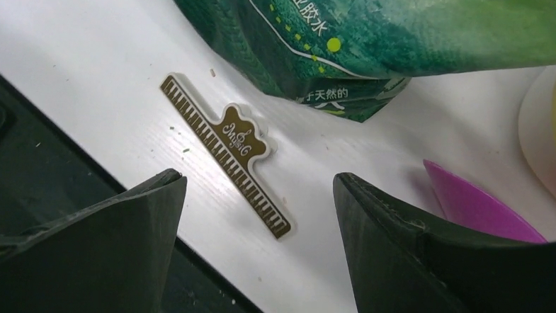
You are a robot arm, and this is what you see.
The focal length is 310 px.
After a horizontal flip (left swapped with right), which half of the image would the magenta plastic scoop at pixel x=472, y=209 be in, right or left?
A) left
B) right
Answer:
A
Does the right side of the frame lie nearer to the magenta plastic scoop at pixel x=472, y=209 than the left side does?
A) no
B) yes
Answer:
B
